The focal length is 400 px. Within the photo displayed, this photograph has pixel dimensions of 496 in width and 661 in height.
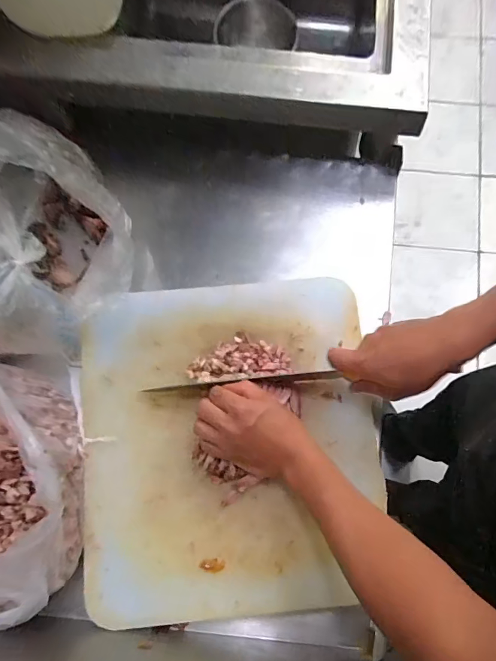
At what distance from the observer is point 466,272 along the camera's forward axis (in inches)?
56.51

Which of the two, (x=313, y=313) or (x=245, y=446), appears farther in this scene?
(x=313, y=313)

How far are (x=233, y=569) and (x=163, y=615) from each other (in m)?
0.088

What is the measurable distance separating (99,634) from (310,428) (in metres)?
0.332

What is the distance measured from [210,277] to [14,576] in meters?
0.424

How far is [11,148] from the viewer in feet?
1.714

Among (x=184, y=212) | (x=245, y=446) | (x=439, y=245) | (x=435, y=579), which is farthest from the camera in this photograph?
(x=439, y=245)

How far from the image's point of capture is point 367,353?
1.357 ft

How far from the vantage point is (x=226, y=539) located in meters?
0.419

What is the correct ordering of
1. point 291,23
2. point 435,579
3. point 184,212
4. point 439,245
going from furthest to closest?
point 439,245
point 291,23
point 184,212
point 435,579

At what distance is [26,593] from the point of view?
1.185 feet

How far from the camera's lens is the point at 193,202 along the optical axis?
60.5 centimetres

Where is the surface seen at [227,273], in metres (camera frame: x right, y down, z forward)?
(-0.021, -0.065, 0.616)

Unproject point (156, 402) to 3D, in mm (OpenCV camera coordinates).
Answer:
(-106, 97, 498)

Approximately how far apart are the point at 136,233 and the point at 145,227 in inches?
0.58

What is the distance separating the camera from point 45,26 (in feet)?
2.371

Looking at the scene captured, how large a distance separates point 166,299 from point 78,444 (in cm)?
20.5

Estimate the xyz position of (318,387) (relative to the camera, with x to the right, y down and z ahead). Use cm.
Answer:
(8.8, 7.7, 47.8)

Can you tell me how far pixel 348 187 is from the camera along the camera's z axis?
0.617m

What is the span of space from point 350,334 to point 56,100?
0.485 m

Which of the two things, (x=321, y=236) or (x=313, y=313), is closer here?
(x=313, y=313)

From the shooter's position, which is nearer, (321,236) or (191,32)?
(321,236)

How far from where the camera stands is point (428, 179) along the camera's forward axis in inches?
60.73
